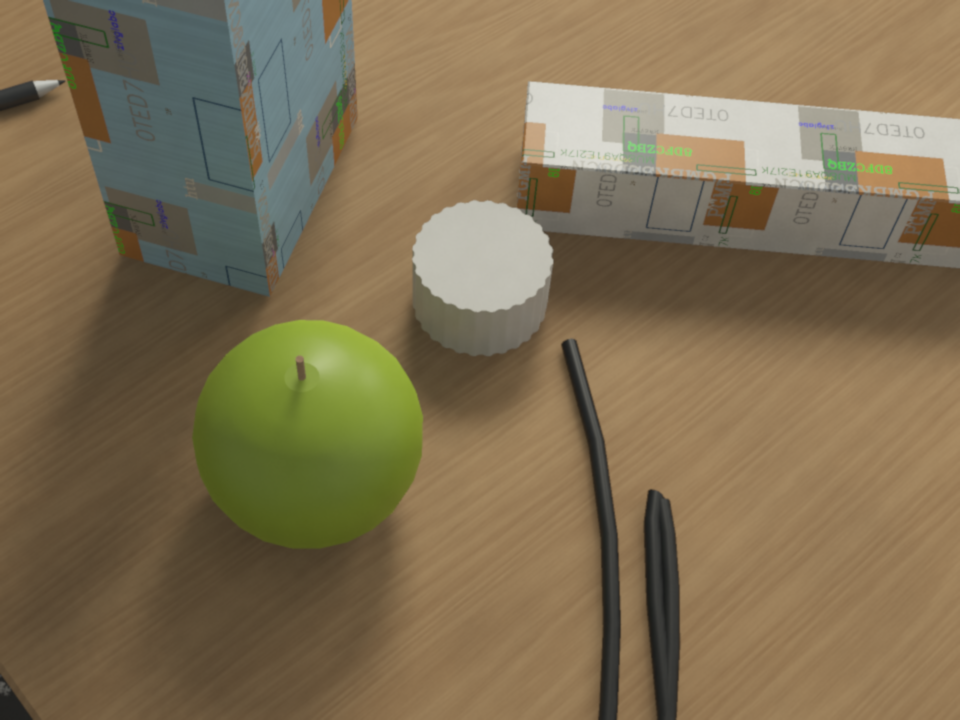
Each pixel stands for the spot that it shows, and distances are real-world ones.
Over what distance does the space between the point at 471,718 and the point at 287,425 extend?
0.11 meters

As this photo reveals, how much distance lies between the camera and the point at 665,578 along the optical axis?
44.2 centimetres

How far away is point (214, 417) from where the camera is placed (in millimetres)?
409

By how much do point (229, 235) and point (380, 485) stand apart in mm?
124

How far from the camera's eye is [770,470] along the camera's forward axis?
0.47 metres

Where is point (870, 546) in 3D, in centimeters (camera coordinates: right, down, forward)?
(13.5, 6.4, 45.8)

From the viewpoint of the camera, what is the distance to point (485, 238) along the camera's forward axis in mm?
489

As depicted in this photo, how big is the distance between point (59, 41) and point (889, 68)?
35.8 cm

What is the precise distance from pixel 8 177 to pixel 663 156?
10.26 inches

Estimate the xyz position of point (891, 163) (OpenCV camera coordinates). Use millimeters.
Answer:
(156, -75, 503)

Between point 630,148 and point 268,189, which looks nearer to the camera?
point 268,189

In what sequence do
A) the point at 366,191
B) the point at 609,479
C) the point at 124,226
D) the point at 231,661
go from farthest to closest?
the point at 366,191 → the point at 124,226 → the point at 609,479 → the point at 231,661

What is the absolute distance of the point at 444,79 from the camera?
1.879 feet

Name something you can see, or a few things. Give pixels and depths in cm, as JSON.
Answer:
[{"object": "cap", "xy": [481, 277], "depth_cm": 47.9}]

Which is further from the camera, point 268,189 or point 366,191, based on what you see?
point 366,191

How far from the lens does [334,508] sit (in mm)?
405

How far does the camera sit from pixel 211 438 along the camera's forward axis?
0.41m

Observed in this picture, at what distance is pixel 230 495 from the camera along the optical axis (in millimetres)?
409
